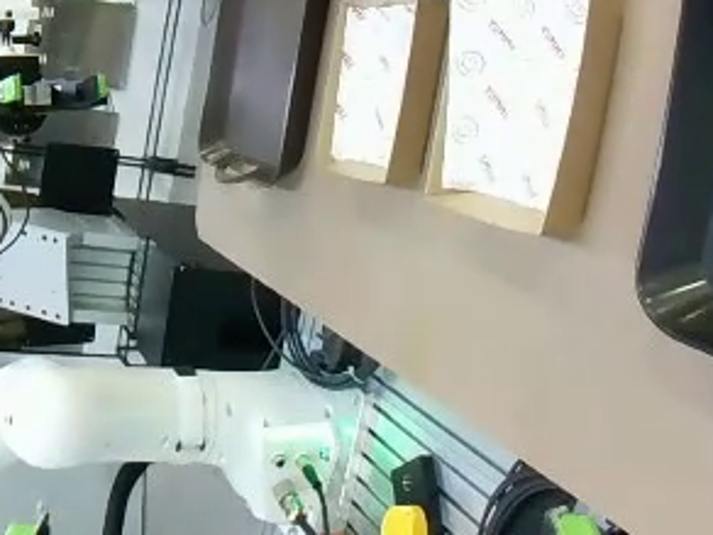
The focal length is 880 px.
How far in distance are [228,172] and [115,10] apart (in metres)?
3.406

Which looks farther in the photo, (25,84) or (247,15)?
(247,15)

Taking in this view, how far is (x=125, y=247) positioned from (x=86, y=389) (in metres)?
1.169

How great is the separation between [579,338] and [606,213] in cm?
7.1

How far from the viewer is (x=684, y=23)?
15.38 inches

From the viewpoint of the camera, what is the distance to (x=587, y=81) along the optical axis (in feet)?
1.554

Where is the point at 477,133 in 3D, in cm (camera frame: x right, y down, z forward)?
(7.7, -8.5, 55.6)

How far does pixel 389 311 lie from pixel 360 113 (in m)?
0.166

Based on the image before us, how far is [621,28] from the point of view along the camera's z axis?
0.472 meters

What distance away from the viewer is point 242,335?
1818mm

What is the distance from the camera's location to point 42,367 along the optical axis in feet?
2.976

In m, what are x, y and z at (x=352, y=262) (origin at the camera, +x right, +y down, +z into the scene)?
(-0.003, -0.004, 0.739)

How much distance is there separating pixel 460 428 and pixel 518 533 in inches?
5.31

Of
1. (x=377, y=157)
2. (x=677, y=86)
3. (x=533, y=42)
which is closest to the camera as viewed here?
(x=677, y=86)

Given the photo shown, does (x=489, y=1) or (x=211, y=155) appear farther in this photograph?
(x=211, y=155)

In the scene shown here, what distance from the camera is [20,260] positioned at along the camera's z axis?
201.3cm

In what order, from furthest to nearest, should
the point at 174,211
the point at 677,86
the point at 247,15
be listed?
1. the point at 174,211
2. the point at 247,15
3. the point at 677,86

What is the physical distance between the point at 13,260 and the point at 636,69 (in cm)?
183.4

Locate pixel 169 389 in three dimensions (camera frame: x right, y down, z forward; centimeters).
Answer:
(-20.6, 13.6, 96.2)

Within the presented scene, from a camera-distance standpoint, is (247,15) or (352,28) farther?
(247,15)

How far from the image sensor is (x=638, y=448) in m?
0.438

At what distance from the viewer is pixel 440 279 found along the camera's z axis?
0.618m

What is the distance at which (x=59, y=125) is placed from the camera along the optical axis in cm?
406.6
